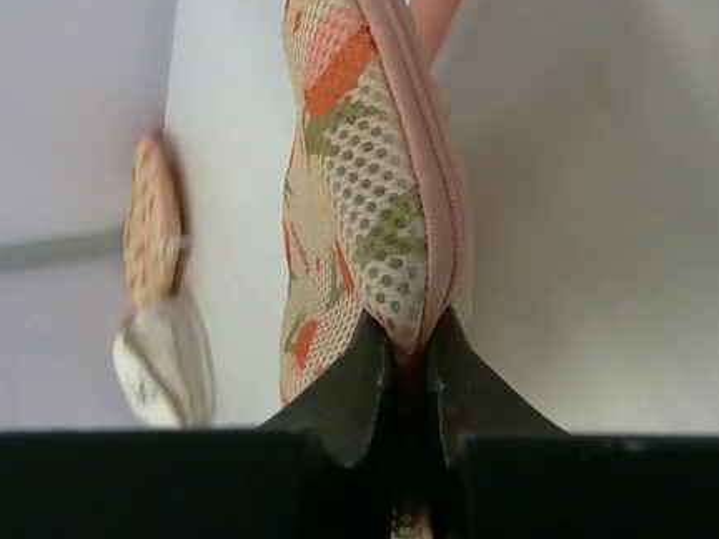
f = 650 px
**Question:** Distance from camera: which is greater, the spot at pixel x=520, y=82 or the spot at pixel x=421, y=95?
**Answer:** The farther one is the spot at pixel x=520, y=82.

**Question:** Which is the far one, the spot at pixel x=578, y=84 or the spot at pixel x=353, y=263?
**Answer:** Farther: the spot at pixel x=578, y=84

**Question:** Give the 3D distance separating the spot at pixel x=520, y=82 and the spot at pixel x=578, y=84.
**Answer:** 3 centimetres

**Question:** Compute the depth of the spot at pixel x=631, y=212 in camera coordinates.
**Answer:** Depth: 21 centimetres.

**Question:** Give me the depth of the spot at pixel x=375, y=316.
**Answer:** Somewhere near 12 centimetres.

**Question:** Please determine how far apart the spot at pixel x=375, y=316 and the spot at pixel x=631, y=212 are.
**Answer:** approx 13 centimetres

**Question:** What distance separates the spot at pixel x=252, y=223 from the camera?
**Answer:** Estimated at 58 centimetres.

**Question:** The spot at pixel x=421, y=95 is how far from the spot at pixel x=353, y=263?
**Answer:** Roughly 3 centimetres.

